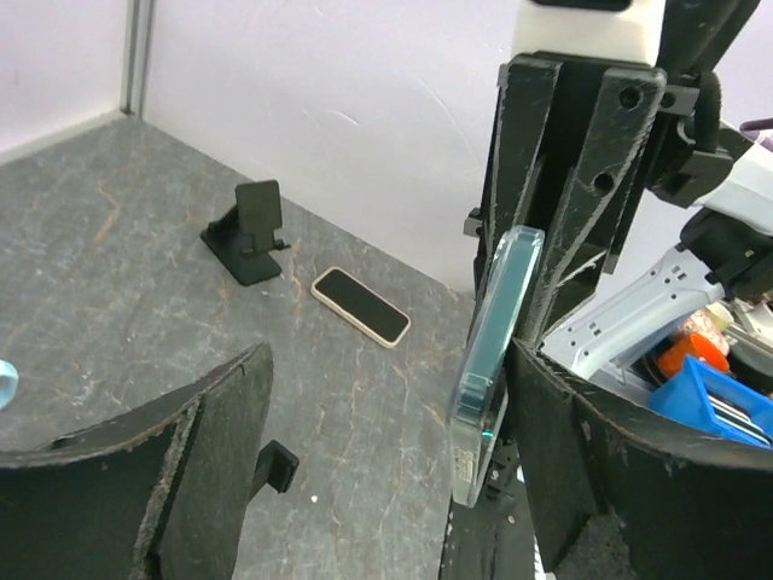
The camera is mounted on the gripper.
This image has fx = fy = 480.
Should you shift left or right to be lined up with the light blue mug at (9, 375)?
That's left.

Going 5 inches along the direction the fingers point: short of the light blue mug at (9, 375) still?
No.

